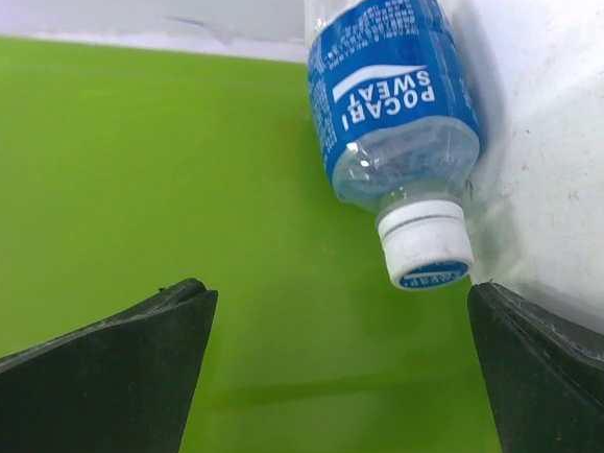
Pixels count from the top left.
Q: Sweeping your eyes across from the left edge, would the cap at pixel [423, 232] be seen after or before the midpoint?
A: after
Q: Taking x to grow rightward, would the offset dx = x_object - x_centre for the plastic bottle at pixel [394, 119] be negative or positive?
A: positive
